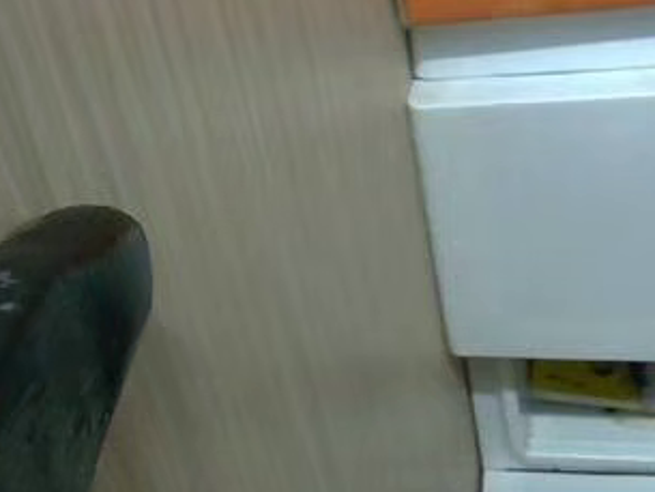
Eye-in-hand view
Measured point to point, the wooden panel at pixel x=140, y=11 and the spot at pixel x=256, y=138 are 6.0 centimeters apart.
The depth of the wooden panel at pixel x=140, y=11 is 14.7 centimeters.
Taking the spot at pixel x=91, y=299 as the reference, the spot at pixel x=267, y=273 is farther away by 12.2 centimeters.
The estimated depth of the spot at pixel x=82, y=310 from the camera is 8.2 centimeters.
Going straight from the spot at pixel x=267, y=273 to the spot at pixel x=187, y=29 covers 6.3 centimeters.
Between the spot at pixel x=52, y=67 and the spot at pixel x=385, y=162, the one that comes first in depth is the spot at pixel x=52, y=67.
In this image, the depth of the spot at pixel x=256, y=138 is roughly 20.3 centimeters.
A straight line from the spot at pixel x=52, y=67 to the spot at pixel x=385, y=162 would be 21.5 centimeters long.
